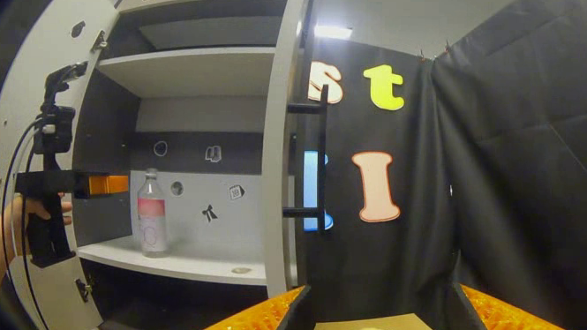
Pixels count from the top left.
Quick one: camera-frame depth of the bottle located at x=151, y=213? 23.0 inches
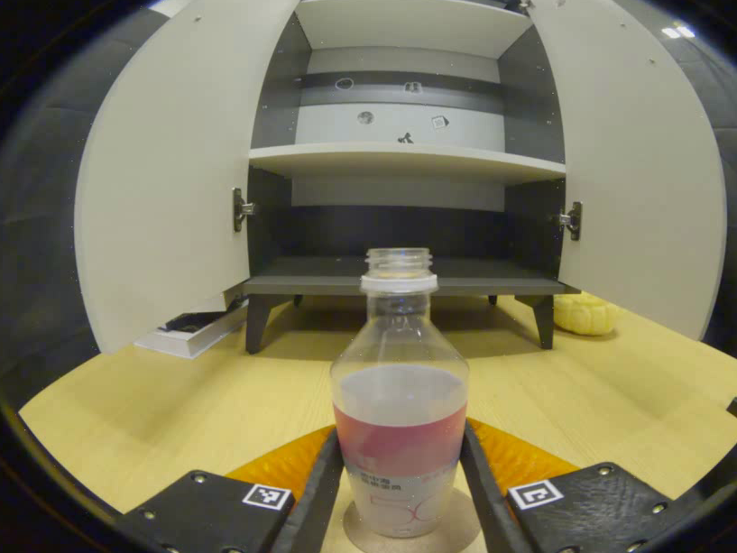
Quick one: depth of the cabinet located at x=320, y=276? 15.6 inches
